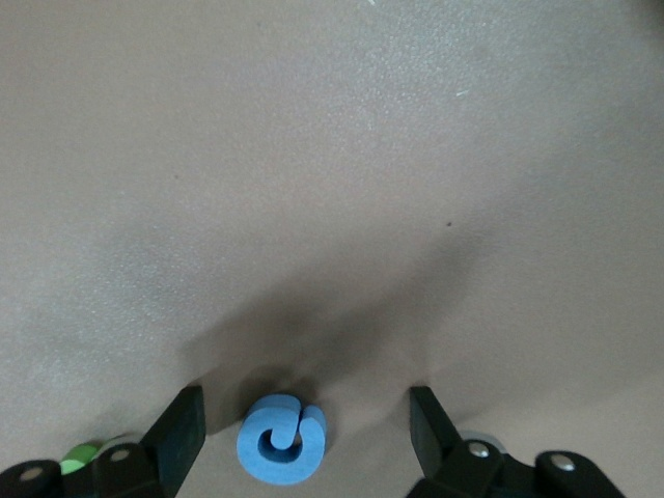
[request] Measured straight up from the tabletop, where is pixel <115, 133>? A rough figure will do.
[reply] It's 0 cm up.
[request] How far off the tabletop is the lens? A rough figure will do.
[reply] It's 14 cm up.
